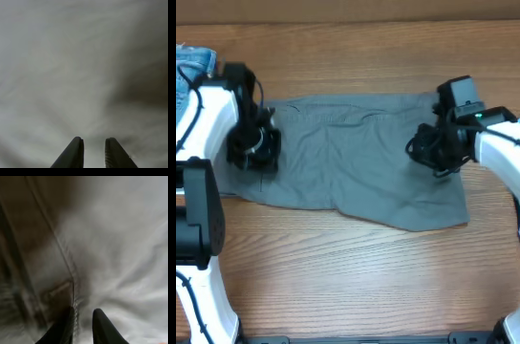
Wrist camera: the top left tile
When the point at (91, 152) and the point at (161, 10) are compared by distance to the camera, the closer is the point at (161, 10).
The estimated depth of the blurred grey cloth at pixel (32, 68) from the camera is 169 millimeters.
The straight-line distance between the blurred grey cloth at pixel (32, 68) and the point at (121, 141) is 108 millimeters.
